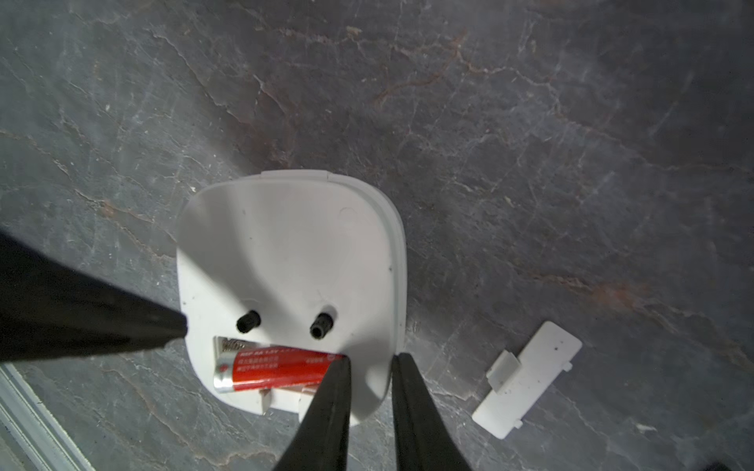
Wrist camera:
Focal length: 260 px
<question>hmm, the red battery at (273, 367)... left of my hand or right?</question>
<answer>Left</answer>
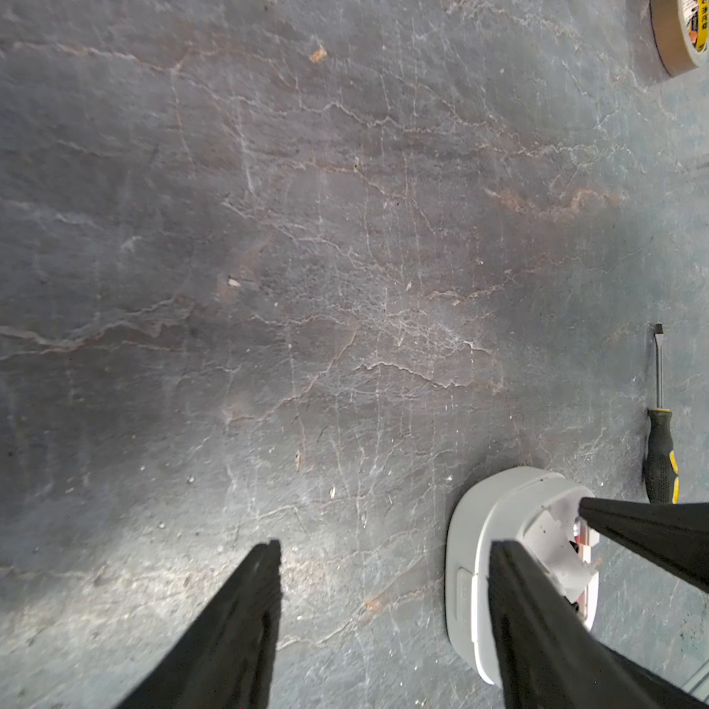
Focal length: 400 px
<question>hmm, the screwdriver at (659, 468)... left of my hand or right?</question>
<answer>Right</answer>
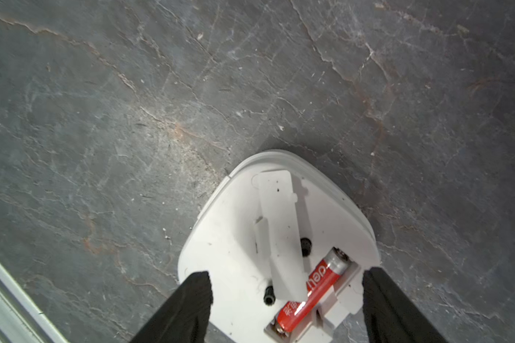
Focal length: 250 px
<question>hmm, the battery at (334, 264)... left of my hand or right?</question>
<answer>Right</answer>
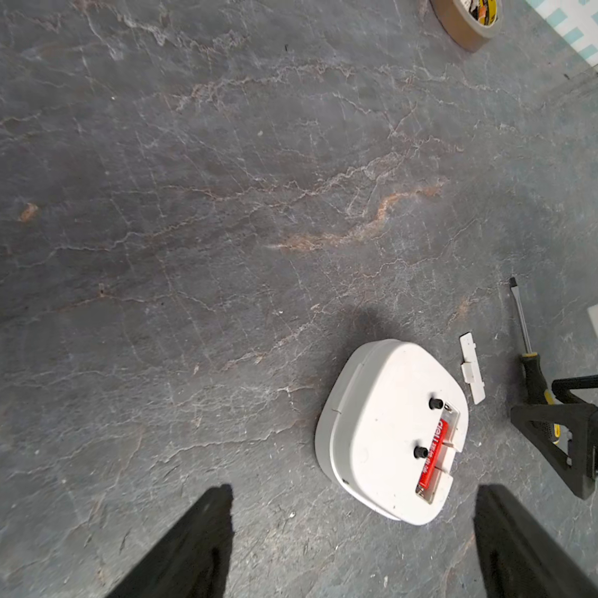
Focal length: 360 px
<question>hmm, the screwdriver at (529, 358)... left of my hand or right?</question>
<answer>Right</answer>
